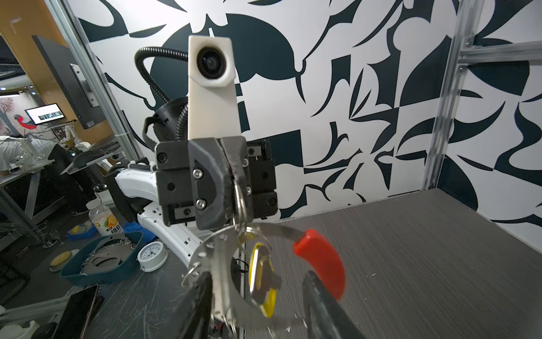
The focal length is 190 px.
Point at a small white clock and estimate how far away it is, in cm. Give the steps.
Location: (153, 253)
Opposite edges: (147, 244), (157, 268)
Apparent size = sqrt((157 - 147)**2 + (268 - 244)**2) = 26 px
Real size ~ 8.7 cm
Depth = focal length * real size / apparent size = 190 * 8.7 / 26 = 63.6 cm
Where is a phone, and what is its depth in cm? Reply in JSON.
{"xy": [74, 321], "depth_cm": 50.4}
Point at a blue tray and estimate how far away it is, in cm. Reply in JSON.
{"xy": [123, 271], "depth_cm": 60.5}
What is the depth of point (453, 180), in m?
0.656
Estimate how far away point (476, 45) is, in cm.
51.3
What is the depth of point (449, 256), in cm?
47.9
